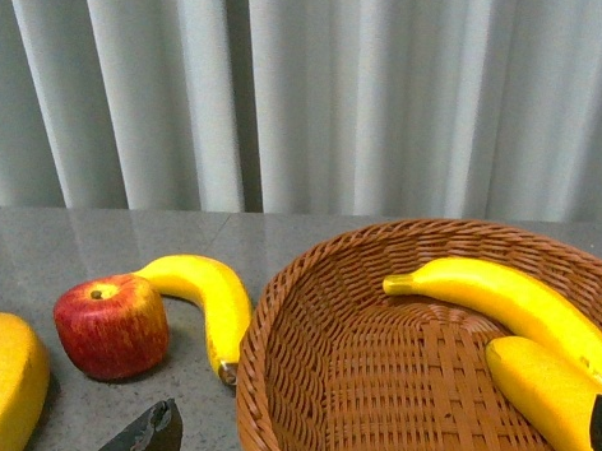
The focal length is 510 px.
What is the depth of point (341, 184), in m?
0.65
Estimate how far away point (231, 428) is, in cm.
31.1
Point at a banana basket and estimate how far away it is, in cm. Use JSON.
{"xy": [387, 450], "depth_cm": 28.6}
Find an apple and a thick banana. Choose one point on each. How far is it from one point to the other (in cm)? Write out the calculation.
Apple: at (109, 319), depth ≈ 32.7 cm
Thick banana: at (500, 291), depth ≈ 37.4 cm
Gap across the image ≈ 26.9 cm
Depth gap = 37.4 − 32.7 = 4.7 cm
Distance = √(gap across the image² + depth gap²) = √(26.9² + 4.7²) = 27.3 cm
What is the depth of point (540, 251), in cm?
39.5
